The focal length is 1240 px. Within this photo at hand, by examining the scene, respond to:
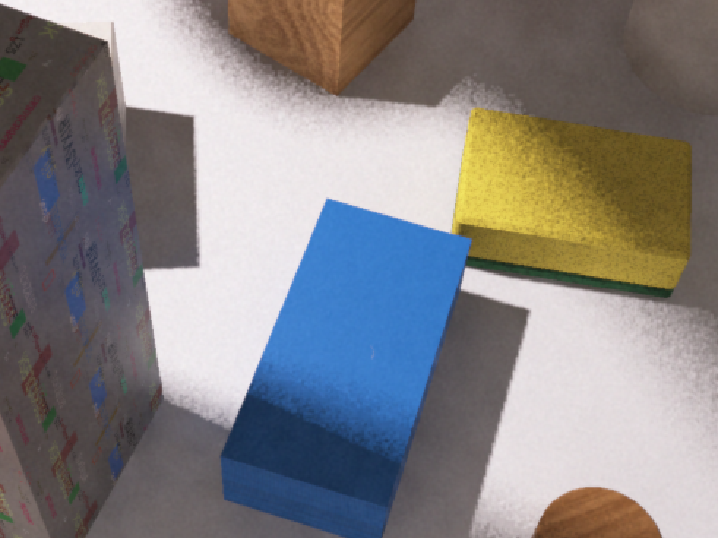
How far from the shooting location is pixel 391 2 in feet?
1.81

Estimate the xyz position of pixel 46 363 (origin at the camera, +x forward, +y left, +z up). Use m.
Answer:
(0.347, 0.086, -0.026)

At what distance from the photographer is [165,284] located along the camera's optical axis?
1.635 ft

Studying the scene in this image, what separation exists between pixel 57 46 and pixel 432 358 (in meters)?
0.19

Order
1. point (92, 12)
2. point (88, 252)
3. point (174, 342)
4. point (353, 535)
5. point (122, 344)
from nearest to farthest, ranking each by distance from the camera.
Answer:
point (88, 252)
point (122, 344)
point (353, 535)
point (174, 342)
point (92, 12)

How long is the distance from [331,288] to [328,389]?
42 millimetres

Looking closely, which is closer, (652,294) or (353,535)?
(353,535)

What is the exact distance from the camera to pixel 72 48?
0.31 m

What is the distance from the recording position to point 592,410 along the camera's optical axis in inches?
18.82

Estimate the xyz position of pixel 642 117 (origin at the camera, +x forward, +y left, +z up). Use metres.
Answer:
(0.561, -0.129, 0.069)

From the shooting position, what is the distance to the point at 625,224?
48.9 cm

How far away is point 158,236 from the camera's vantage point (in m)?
0.51

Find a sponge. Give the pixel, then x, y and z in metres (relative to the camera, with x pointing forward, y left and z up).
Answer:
[575,202], at (0.493, -0.086, 0.026)

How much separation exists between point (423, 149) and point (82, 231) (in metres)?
0.23

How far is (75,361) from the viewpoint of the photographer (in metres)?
0.37

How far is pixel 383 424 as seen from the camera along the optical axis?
0.43 meters

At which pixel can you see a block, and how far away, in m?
(345, 373), 0.439 m

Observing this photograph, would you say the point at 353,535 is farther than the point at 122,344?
Yes

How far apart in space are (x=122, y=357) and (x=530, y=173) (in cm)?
18.6
